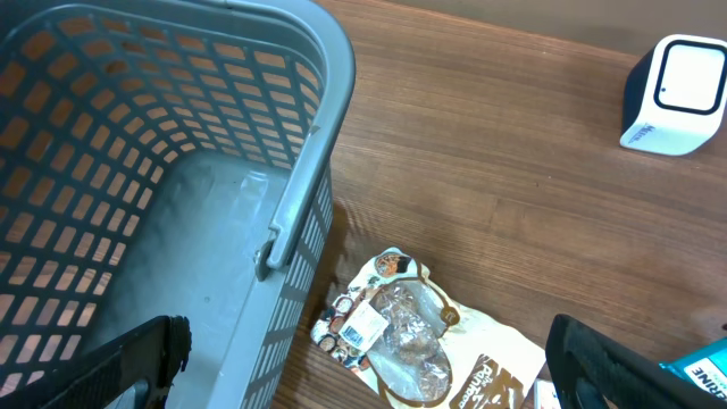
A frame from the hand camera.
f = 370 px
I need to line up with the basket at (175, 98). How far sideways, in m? Left by 0.201 m
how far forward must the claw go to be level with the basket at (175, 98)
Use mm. 329 mm
